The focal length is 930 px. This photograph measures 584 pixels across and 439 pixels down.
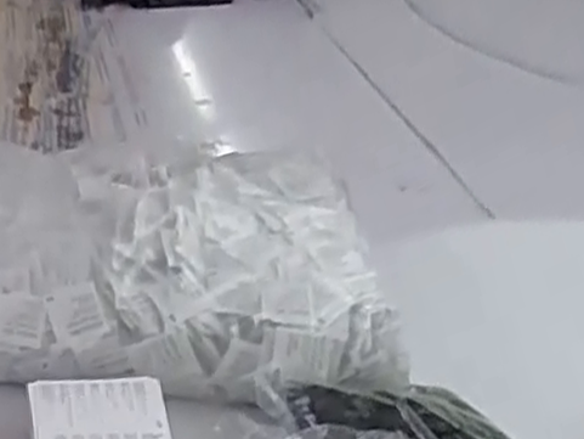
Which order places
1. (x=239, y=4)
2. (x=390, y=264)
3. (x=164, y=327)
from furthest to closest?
(x=239, y=4) > (x=390, y=264) > (x=164, y=327)

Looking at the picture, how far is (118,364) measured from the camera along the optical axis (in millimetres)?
671

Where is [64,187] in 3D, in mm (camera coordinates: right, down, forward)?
(-189, -27, 759)

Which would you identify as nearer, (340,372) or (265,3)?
(340,372)

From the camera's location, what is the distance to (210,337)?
0.684 m

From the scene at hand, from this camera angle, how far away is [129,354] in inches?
26.50

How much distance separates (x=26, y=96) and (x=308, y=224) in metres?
0.577

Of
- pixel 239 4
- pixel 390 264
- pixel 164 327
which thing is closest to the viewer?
pixel 164 327

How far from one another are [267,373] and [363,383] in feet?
0.241

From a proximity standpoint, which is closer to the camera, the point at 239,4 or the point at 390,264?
the point at 390,264

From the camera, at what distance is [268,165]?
2.993 feet

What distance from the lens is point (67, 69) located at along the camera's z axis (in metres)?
1.339

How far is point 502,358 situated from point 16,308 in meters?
0.611

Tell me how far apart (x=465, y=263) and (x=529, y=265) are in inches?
2.86

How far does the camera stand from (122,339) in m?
0.671

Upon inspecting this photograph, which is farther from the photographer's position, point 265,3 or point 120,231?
point 265,3

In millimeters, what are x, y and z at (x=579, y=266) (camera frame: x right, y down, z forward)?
(297, 52, 1051)

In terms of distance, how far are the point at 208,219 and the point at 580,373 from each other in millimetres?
543

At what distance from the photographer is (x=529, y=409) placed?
43.78 inches

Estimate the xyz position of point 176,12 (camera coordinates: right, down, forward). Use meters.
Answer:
(-0.198, -0.354, 1.601)

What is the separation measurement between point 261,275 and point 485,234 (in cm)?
33.4

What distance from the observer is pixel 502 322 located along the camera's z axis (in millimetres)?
1067

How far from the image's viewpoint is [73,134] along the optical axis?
115.1 cm
